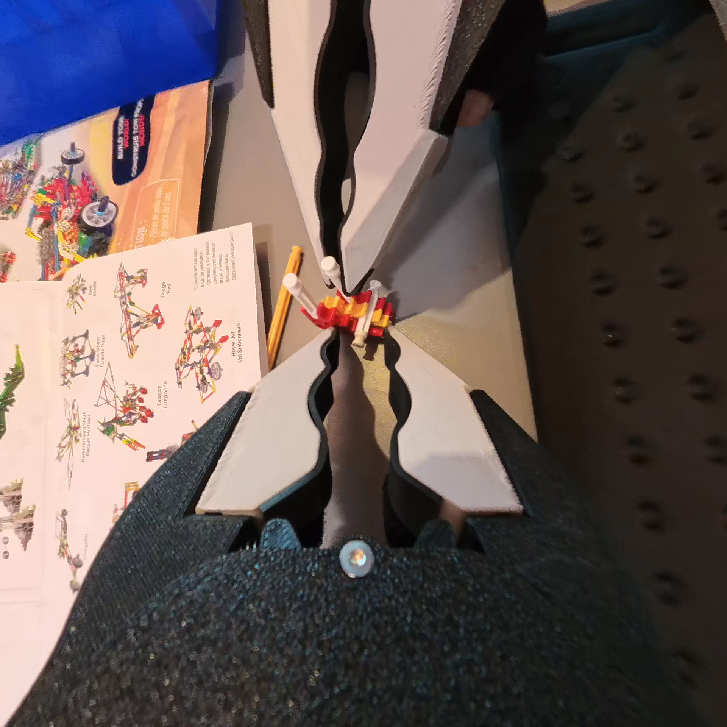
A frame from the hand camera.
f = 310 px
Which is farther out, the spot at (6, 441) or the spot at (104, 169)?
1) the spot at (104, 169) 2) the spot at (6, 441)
1
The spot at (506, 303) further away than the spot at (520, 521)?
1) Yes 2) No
1
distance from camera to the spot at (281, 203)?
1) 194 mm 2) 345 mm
1
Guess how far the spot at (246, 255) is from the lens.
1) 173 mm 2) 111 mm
1
